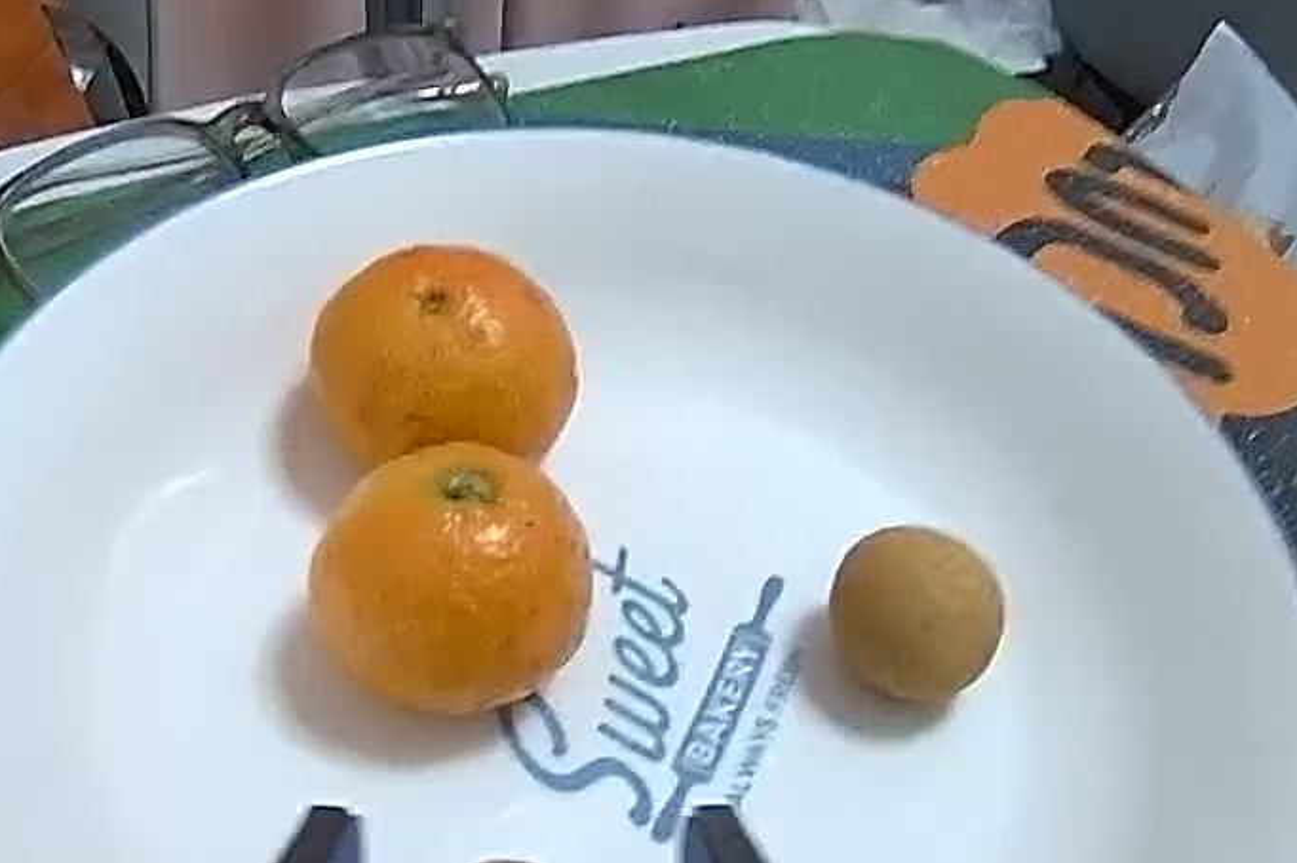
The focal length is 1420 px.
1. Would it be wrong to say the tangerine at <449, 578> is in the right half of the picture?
Yes
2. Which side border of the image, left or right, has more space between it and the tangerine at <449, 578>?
Right
